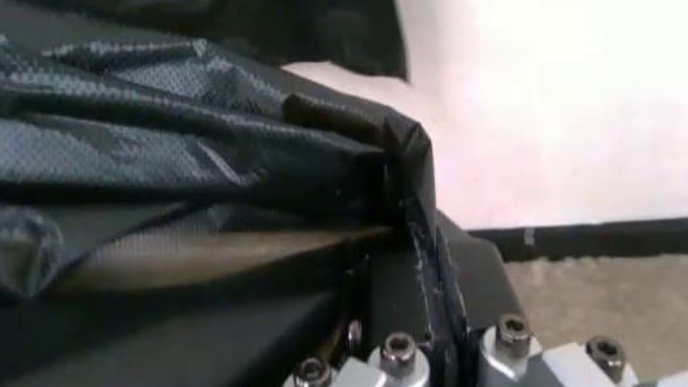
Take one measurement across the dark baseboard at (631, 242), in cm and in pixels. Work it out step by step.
Physical size ~ 4.4 cm
Edges: (631, 221), (632, 256)
Apparent size = sqrt((632 - 631)**2 + (256 - 221)**2) = 35 px
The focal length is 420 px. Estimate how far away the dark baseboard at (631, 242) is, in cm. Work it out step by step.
Distance from the camera = focal length * physical size / apparent size = 420 * 4.4 / 35 = 52.8 cm
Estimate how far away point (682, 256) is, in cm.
52.3
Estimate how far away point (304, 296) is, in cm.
11.5
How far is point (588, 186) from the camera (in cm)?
48.1
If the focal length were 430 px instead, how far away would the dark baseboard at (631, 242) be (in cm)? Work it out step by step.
Distance from the camera = focal length * physical size / apparent size = 430 * 4.4 / 35 = 54.1 cm
